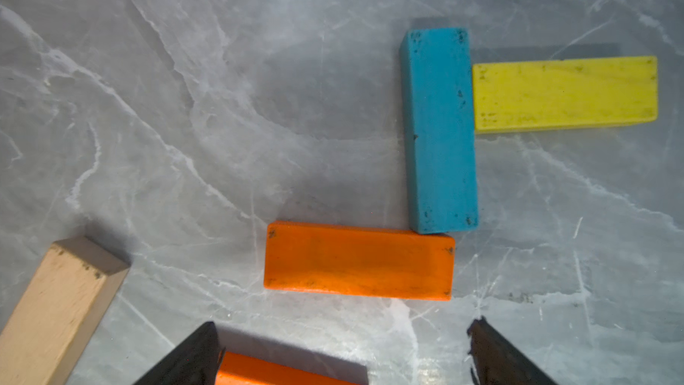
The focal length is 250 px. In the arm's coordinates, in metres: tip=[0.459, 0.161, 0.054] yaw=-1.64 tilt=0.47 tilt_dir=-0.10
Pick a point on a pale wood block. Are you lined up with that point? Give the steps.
Pale wood block: at (79, 275)
Where the gripper would land: (345, 293)
Offset right in the image ≈ -0.124 m
Offset up in the image ≈ 0.013 m
Image right, in the arm's axes = (cos(yaw), sin(yaw)) = (cos(-1.64), sin(-1.64)) = (-0.069, -0.998)
Image up, in the arm's axes = (-sin(yaw), cos(yaw)) = (0.998, -0.069)
Move = offset right × image right + offset up × image up = -0.124 × (-0.069, -0.998) + 0.013 × (0.998, -0.069) = (0.022, 0.123) m
New position = tip + move = (0.459, 0.161) + (0.022, 0.123) = (0.481, 0.284) m
Distance to move = √(0.022² + 0.123²) = 0.125 m
Lined up (within 0.02 m)? 0.125 ≥ 0.02, so no
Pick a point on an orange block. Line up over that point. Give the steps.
Orange block: at (319, 258)
Where the gripper would land: (345, 293)
Offset right in the image ≈ -0.012 m
Offset up in the image ≈ 0.021 m
Image right, in the arm's axes = (cos(yaw), sin(yaw)) = (cos(-1.64), sin(-1.64)) = (-0.069, -0.998)
Image up, in the arm's axes = (-sin(yaw), cos(yaw)) = (0.998, -0.069)
Move = offset right × image right + offset up × image up = -0.012 × (-0.069, -0.998) + 0.021 × (0.998, -0.069) = (0.022, 0.011) m
New position = tip + move = (0.459, 0.161) + (0.022, 0.011) = (0.481, 0.172) m
Distance to move = √(0.022² + 0.011²) = 0.025 m
Lined up to begin with (within 0.02 m)? 0.025 ≥ 0.02, so no
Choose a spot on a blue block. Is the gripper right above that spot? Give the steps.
Blue block: at (434, 50)
Where the gripper would land: (345, 293)
Offset right in the image ≈ 0.041 m
Offset up in the image ≈ 0.114 m
Image right, in the arm's axes = (cos(yaw), sin(yaw)) = (cos(-1.64), sin(-1.64)) = (-0.069, -0.998)
Image up, in the arm's axes = (-sin(yaw), cos(yaw)) = (0.998, -0.069)
Move = offset right × image right + offset up × image up = 0.041 × (-0.069, -0.998) + 0.114 × (0.998, -0.069) = (0.111, -0.049) m
New position = tip + move = (0.459, 0.161) + (0.111, -0.049) = (0.570, 0.112) m
Distance to move = √(0.111² + (-0.049)²) = 0.121 m
Lined up (within 0.02 m)? 0.121 ≥ 0.02, so no
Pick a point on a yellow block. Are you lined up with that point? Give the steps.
Yellow block: at (578, 92)
Where the gripper would land: (345, 293)
Offset right in the image ≈ 0.112 m
Offset up in the image ≈ 0.096 m
Image right, in the arm's axes = (cos(yaw), sin(yaw)) = (cos(-1.64), sin(-1.64)) = (-0.069, -0.998)
Image up, in the arm's axes = (-sin(yaw), cos(yaw)) = (0.998, -0.069)
Move = offset right × image right + offset up × image up = 0.112 × (-0.069, -0.998) + 0.096 × (0.998, -0.069) = (0.088, -0.118) m
New position = tip + move = (0.459, 0.161) + (0.088, -0.118) = (0.547, 0.043) m
Distance to move = √(0.088² + (-0.118)²) = 0.147 m
Lined up (within 0.02 m)? 0.147 ≥ 0.02, so no
